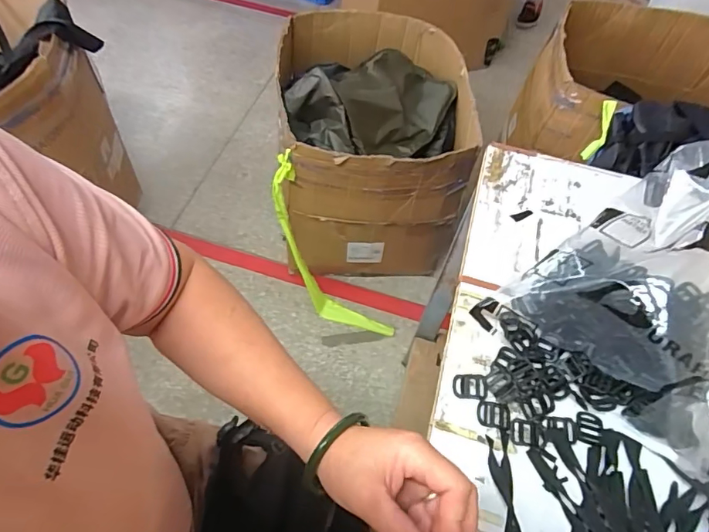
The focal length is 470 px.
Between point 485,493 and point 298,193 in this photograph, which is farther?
point 298,193

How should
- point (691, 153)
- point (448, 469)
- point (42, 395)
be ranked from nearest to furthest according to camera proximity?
point (42, 395), point (448, 469), point (691, 153)

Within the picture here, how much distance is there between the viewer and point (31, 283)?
0.774 ft

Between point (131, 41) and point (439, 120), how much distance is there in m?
1.449

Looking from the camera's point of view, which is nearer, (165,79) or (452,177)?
(452,177)

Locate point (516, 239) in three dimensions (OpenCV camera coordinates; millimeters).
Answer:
(214, -35, 635)

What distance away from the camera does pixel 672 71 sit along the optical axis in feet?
4.667

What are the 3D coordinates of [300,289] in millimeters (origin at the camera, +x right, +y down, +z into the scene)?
(-163, 69, 1402)

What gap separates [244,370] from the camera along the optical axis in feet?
1.230

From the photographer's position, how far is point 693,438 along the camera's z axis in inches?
18.73

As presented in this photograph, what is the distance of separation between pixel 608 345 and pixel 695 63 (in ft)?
4.204

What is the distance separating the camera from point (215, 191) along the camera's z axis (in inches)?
62.61

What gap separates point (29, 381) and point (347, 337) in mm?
1141

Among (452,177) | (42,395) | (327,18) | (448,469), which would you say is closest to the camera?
(42,395)

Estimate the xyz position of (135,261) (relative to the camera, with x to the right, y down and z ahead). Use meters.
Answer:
(-0.154, -0.003, 0.328)

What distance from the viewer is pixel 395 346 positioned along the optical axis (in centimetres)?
133.4

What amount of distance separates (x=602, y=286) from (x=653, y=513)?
217 millimetres

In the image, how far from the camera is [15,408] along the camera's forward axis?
0.224 meters

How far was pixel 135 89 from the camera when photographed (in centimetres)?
180.6

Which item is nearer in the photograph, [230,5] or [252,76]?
[252,76]

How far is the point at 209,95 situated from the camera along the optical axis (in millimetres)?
1837

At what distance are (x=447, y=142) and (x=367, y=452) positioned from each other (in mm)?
1085

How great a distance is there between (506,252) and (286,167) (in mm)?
599
